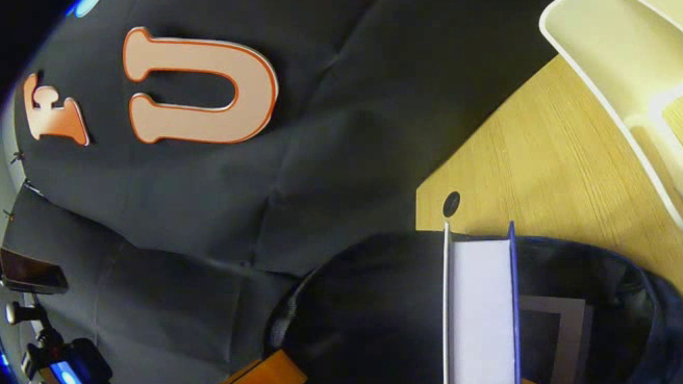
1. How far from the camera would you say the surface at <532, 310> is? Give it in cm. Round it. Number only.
24
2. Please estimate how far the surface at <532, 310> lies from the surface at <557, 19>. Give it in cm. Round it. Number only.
30
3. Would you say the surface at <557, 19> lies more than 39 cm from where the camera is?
no
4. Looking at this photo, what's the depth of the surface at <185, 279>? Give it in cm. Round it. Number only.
77
